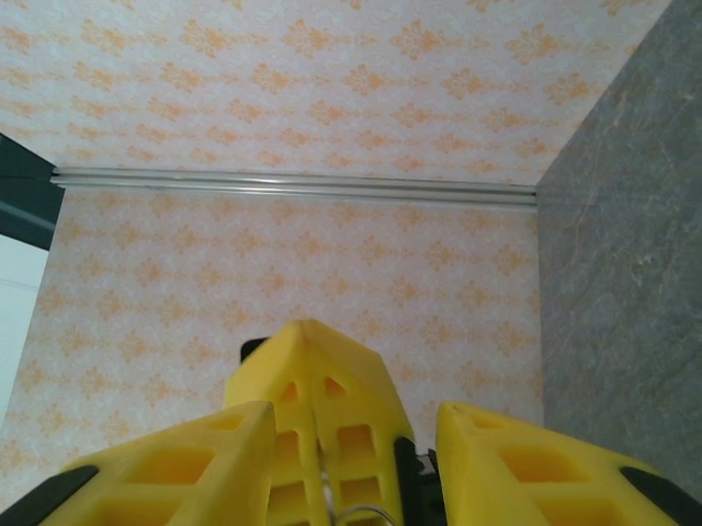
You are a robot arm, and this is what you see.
Between pixel (125, 219) and pixel (415, 159), the more distant from the lens is pixel (125, 219).
The distance of pixel (415, 159) from pixel (125, 219) is about 0.59 metres.
The direct distance between pixel (464, 462) and pixel (170, 403) works out to 0.81 metres.
The distance from the camera to pixel (633, 230) comes out to 0.42 metres.
The z-distance from the camera to pixel (170, 403) is 0.76 metres.
Pixel (464, 462) is at a depth of 0.07 metres.
